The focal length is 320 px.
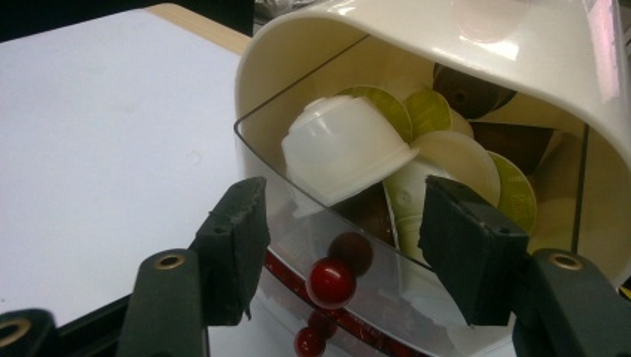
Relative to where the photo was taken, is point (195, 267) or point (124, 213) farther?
point (124, 213)

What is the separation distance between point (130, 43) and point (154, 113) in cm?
17.2

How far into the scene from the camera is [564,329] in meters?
0.051

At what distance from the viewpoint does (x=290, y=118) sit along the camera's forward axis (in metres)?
0.152

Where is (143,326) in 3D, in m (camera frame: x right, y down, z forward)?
(-0.026, 0.023, 0.049)

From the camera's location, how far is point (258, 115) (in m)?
0.131

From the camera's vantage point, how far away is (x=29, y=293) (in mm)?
223

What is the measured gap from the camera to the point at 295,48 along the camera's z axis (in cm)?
12.2

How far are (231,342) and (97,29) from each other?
50.0 centimetres

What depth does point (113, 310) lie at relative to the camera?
6.3 centimetres

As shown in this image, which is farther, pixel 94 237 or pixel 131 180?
pixel 131 180

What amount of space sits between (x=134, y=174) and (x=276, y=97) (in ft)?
0.755

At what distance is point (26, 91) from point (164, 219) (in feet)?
0.838

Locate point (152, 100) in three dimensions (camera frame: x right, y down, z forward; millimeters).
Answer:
(-192, -92, 381)

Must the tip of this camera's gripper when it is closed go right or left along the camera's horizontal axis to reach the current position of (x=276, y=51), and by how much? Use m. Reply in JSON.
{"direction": "left", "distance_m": 0.022}

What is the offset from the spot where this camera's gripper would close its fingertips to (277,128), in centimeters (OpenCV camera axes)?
(-2.6, -2.9, 3.4)

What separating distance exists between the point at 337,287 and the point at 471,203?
4.8 centimetres

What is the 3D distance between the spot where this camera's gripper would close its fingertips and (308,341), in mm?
98

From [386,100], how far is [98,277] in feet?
0.776

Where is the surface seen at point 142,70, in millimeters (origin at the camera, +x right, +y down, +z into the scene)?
(-225, -140, 419)

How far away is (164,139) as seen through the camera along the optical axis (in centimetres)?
34.0

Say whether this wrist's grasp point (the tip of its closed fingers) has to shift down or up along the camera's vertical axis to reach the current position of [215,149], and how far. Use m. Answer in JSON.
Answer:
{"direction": "up", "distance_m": 0.037}

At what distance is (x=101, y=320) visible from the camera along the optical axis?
0.201 feet

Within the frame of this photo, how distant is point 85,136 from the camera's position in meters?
0.329

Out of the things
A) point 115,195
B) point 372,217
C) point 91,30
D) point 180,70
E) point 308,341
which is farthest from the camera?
point 91,30

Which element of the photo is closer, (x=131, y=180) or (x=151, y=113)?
(x=131, y=180)

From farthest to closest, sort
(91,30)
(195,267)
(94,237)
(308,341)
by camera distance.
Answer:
(91,30) → (94,237) → (308,341) → (195,267)
